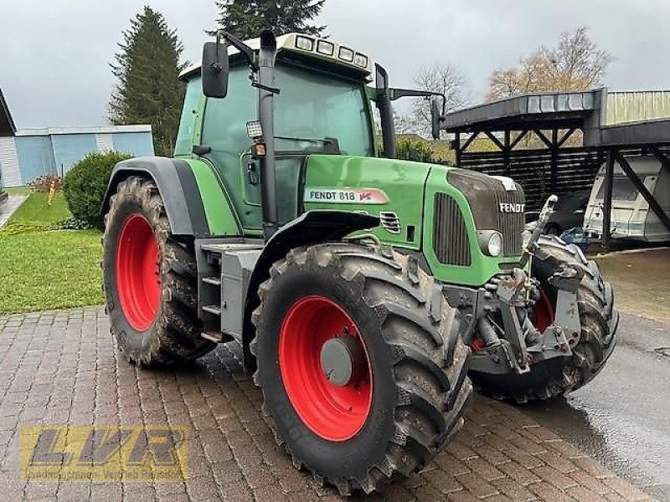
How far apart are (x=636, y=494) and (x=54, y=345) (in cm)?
491

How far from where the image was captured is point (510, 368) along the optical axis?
3223 millimetres

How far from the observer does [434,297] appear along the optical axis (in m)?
2.82

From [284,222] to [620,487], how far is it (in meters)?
2.51

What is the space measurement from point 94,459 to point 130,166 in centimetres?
232

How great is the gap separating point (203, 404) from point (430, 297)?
2.08 metres

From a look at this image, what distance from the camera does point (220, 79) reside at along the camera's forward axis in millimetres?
3371

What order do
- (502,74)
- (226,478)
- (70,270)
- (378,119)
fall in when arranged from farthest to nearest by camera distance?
(502,74) > (70,270) > (378,119) > (226,478)

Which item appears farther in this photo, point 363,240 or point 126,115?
point 126,115

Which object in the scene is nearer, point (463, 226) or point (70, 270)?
point (463, 226)

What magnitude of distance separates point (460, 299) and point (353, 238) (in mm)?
693

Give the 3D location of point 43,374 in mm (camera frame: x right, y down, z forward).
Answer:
(-2319, 985, 4805)

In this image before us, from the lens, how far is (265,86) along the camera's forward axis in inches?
144

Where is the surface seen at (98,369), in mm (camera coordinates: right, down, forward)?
(-1925, 964, 4906)

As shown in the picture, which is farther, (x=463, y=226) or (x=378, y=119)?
(x=378, y=119)

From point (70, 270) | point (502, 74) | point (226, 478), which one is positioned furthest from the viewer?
point (502, 74)

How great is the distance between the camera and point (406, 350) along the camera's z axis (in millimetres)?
2629

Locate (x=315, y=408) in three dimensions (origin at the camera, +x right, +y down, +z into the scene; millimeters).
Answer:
(-107, 855, 3264)

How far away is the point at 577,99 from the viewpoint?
11.0 m

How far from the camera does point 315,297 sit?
3.06m

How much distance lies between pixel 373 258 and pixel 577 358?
1.78 m

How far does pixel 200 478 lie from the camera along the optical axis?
3.15m

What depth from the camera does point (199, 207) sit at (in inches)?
169
